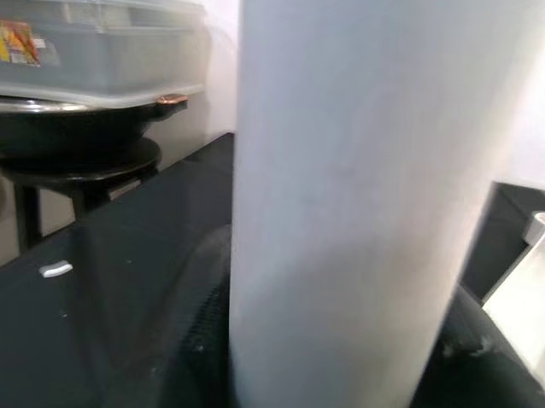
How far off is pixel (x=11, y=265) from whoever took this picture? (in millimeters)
262 millimeters.
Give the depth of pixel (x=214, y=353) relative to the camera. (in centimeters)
Close to 5.8 centimeters.
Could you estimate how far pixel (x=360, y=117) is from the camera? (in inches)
2.0 inches.
